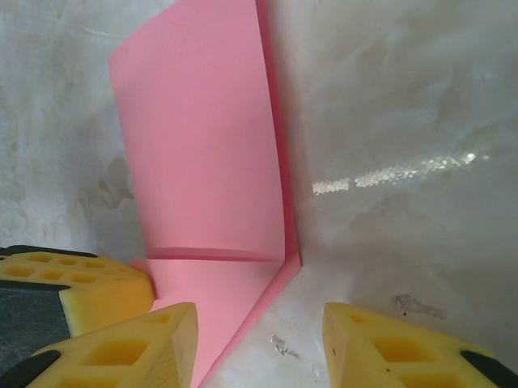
Centering the tool tip on the paper sheet located at (203, 145) calls for a sideways translation of 2.3 cm left.
The paper sheet located at (203, 145) sits 12.9 cm from the camera.
To aim directly at the paper sheet located at (203, 145), the end effector must shift, in its own camera frame, up.
